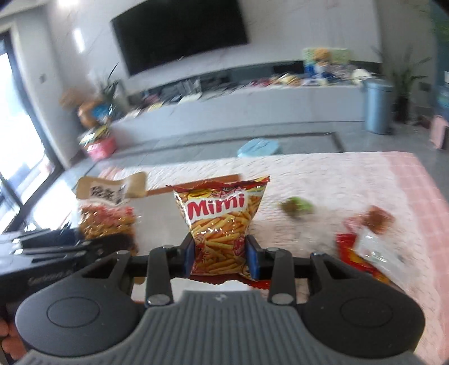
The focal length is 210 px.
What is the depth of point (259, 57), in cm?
153.0
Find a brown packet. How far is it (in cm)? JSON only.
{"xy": [377, 219], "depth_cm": 32.8}
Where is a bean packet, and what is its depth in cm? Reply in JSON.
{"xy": [107, 213], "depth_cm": 19.2}
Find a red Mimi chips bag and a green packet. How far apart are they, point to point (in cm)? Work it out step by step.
Red Mimi chips bag: at (222, 222), depth ≈ 12.6 cm
Green packet: at (297, 206), depth ≈ 37.5 cm
Offset in the image plane ≈ 14.3 cm
Depth offset = 37.5 − 12.6 = 24.9 cm
Total distance = √(offset in the image plane² + depth offset²) = √(14.3² + 24.9²) = 28.7 cm
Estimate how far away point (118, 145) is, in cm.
215.5
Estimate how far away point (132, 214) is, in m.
0.203
